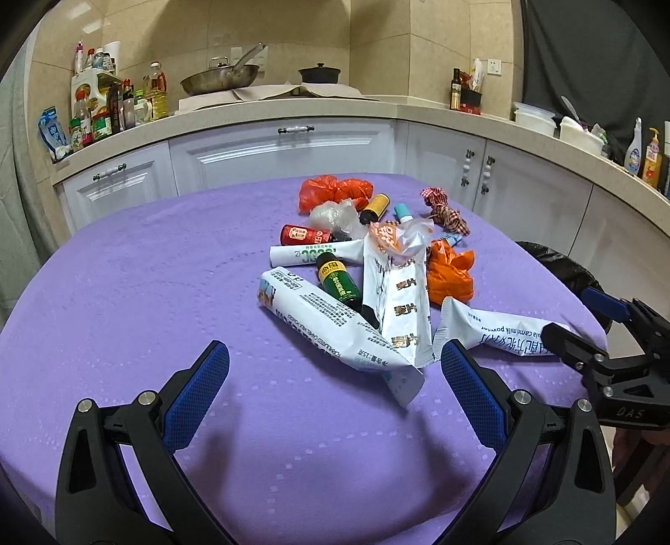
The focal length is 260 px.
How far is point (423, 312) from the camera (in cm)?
17.4
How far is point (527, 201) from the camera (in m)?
0.542
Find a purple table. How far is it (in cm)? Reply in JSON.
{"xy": [138, 293], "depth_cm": 20.2}
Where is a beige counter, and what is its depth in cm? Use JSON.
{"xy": [272, 112], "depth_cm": 65.4}
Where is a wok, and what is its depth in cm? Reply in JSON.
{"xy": [220, 82], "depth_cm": 66.2}
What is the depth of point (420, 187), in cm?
46.6
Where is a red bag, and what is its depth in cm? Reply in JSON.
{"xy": [335, 191], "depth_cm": 32.3}
